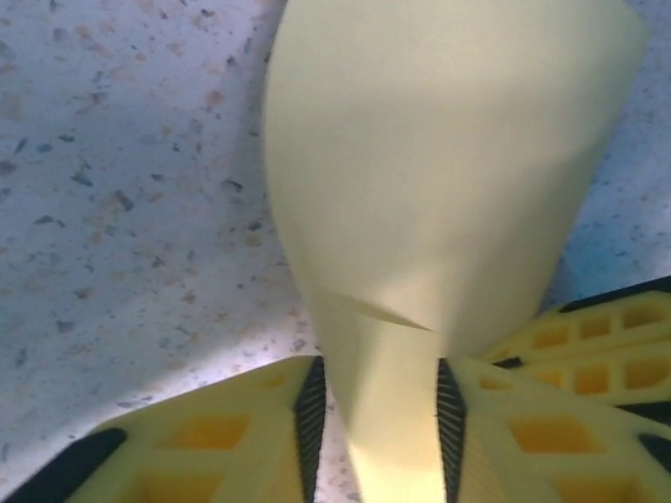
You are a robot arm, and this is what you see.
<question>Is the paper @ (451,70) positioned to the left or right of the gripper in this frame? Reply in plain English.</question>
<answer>Relative to the gripper, the paper @ (451,70) is on the right.</answer>
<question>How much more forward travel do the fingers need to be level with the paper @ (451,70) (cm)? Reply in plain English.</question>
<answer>Counting only the direction the gripper points, the paper @ (451,70) is ahead of the jaw tips by 6.3 cm.</answer>
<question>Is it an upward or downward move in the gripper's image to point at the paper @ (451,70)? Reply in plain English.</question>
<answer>To face the paper @ (451,70) head-on, the arm should shift in its camera frame up.</answer>
